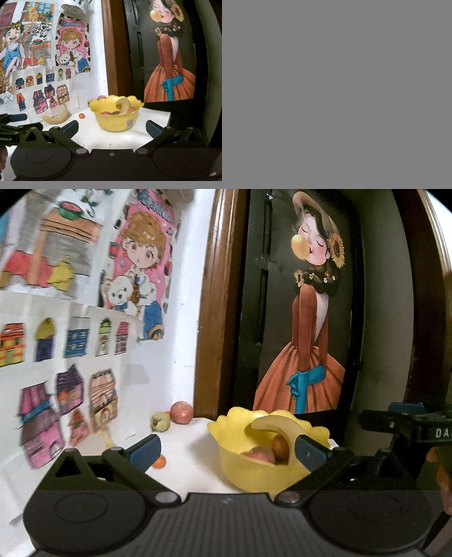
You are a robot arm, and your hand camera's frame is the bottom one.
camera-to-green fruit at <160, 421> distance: 49.8 centimeters.
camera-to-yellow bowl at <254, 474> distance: 27.9 centimeters.
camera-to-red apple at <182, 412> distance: 55.8 centimeters.
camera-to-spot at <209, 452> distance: 44.8 centimeters.
